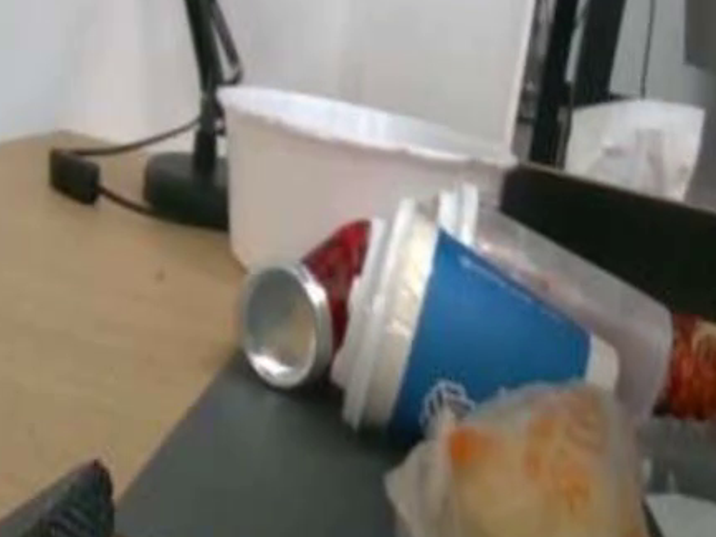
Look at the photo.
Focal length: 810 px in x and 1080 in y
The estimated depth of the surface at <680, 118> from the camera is seventy-four centimetres.
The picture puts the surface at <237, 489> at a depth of thirty-one centimetres.
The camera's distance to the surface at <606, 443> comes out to twenty-six centimetres.
